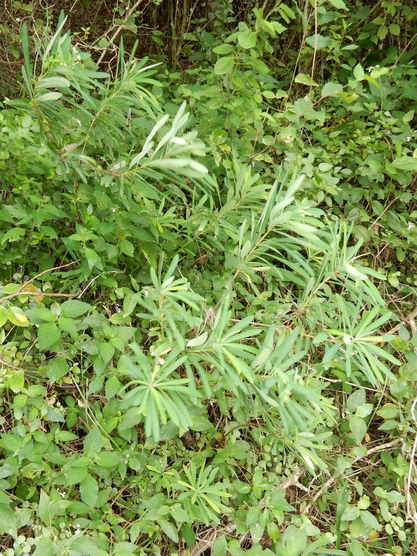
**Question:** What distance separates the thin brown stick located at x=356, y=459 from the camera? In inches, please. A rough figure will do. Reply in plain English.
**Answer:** I'd say 39 in.

